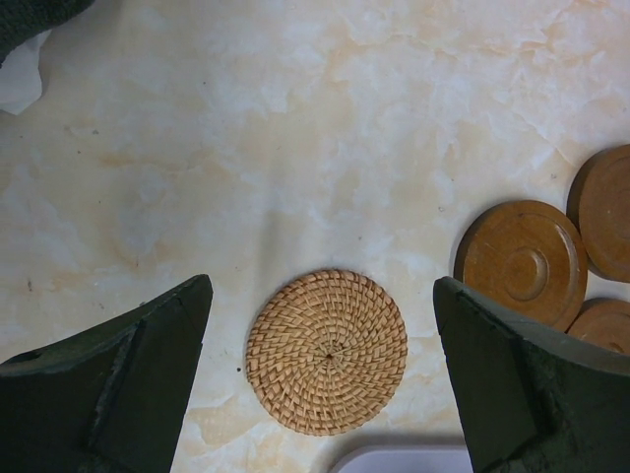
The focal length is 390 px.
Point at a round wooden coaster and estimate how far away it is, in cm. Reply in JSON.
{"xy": [522, 255], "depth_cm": 27.8}
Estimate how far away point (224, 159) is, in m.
0.232
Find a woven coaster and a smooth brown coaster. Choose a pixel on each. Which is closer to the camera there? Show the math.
Woven coaster: at (327, 344), depth: about 24.6 cm
Smooth brown coaster: at (602, 325), depth: about 29.4 cm
Comparison: 24.6 < 29.4
Closer: woven coaster
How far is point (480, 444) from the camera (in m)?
0.105
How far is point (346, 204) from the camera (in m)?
0.251
